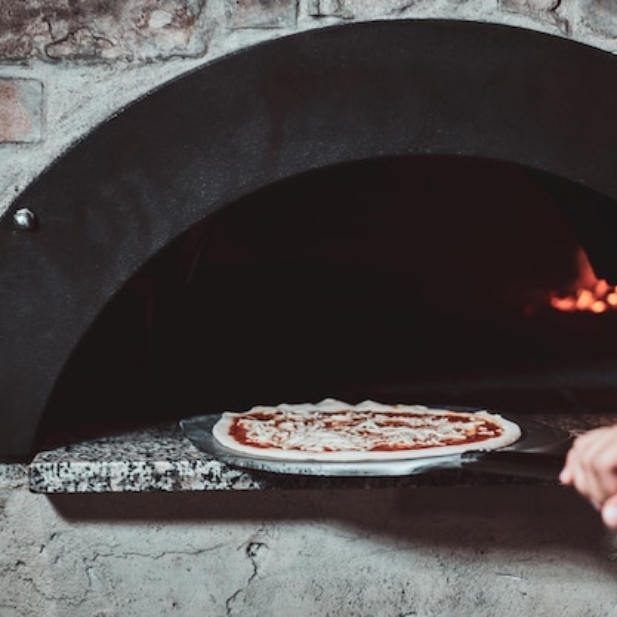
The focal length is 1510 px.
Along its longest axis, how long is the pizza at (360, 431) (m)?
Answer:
Best guess, 0.30m.
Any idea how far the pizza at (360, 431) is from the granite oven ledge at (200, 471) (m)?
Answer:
The distance is about 0.17m.
